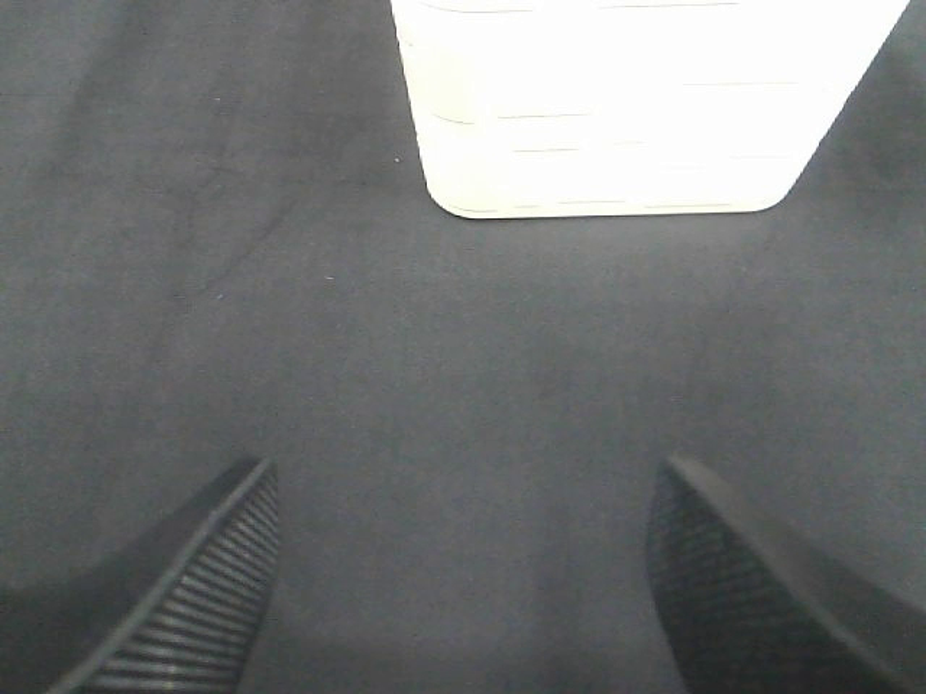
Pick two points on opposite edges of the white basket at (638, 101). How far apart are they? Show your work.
Actual span ≈ 21.1 cm
Opposite edges: (411, 109), (841, 109)
Span in pixels = 841 - 411 = 430 px
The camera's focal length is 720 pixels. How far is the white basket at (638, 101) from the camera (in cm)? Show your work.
Distance = focal length · actual span / span in pixels = 720 · 21.1 / 430 = 35.3 cm
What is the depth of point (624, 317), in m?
0.39
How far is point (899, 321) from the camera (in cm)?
38.3
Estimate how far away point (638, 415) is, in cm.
35.6
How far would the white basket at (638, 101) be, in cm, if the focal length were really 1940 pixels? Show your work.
Distance = focal length · actual span / span in pixels = 1940 · 21.1 / 430 = 95.2 cm
